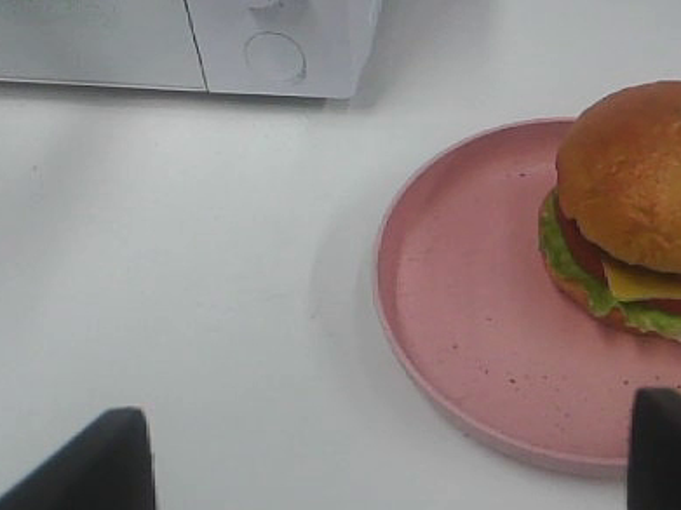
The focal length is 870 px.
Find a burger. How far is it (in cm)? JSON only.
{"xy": [674, 206], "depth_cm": 36.5}
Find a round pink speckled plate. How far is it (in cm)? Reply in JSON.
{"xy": [539, 380], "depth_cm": 41.0}
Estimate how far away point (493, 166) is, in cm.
49.6
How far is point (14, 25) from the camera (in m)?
0.51
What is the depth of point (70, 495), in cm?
9.1
